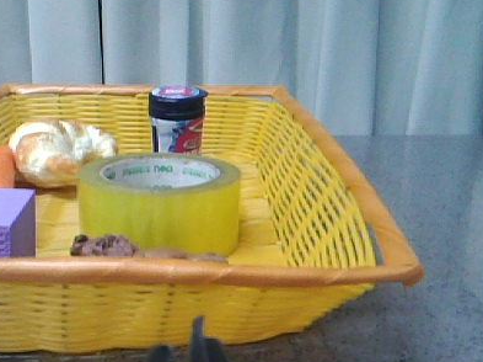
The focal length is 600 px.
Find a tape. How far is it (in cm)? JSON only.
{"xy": [161, 200], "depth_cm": 36.1}
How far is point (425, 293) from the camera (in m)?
0.367
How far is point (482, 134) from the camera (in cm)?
75.9
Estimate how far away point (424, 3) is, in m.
0.706
